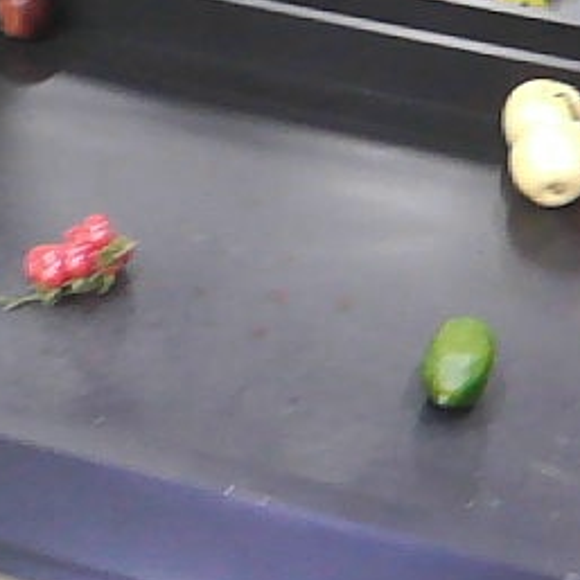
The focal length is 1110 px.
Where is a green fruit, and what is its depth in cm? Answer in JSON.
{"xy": [459, 357], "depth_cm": 78.4}
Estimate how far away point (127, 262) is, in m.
0.91
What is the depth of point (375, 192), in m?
1.05
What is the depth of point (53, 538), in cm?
68.6
